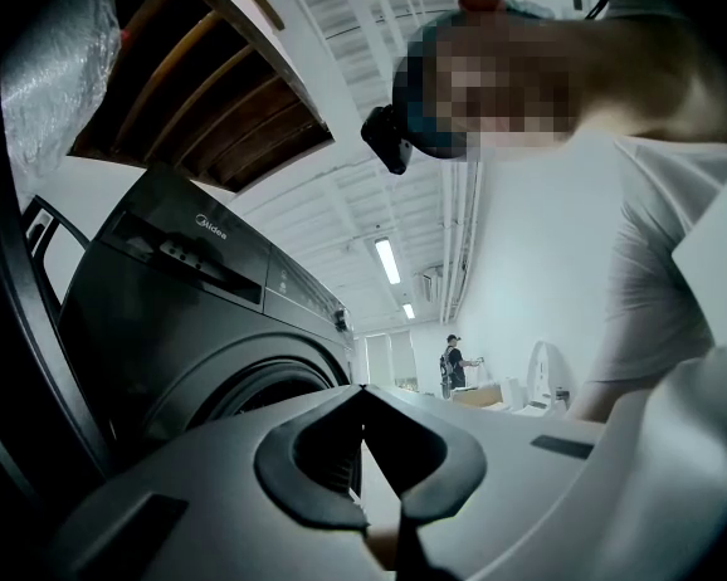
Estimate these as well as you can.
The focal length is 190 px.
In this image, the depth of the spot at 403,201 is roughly 2241 millimetres.
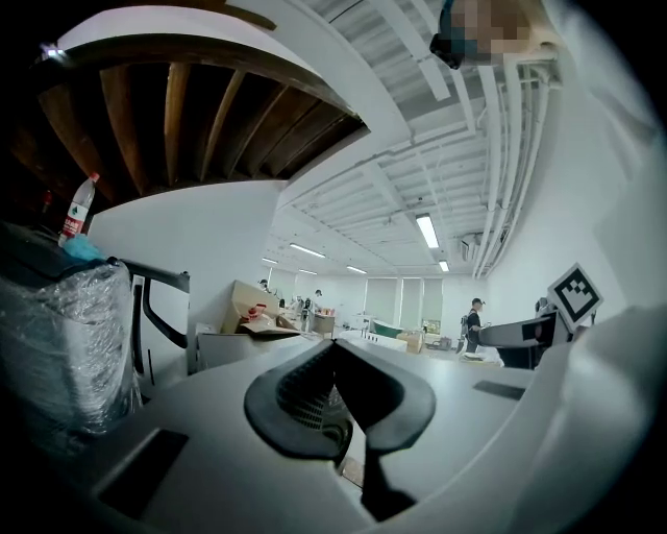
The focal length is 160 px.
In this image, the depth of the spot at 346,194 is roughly 2208 millimetres.
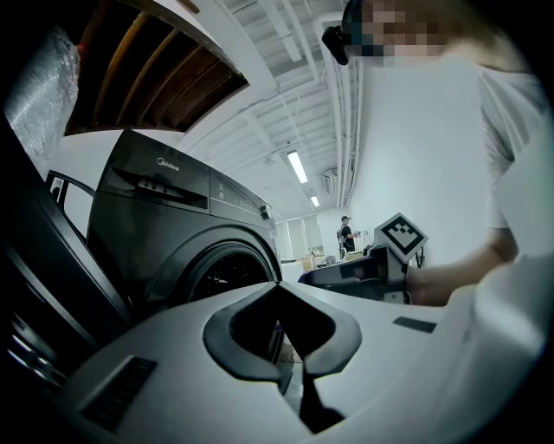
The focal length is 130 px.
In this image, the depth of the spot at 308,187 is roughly 4147 millimetres.
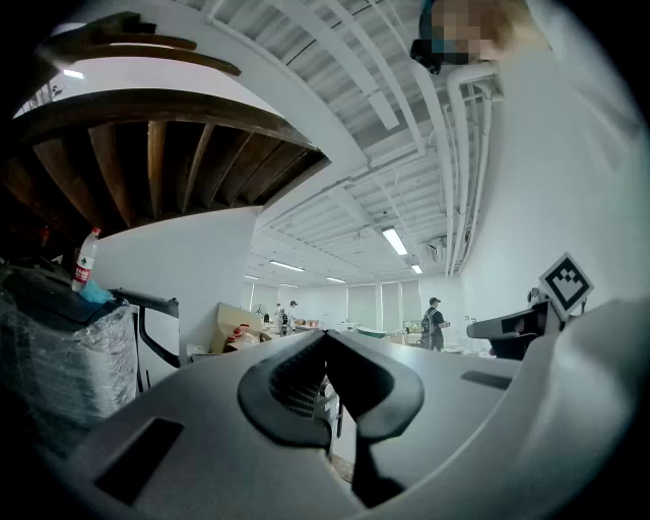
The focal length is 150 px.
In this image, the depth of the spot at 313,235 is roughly 3130 millimetres.
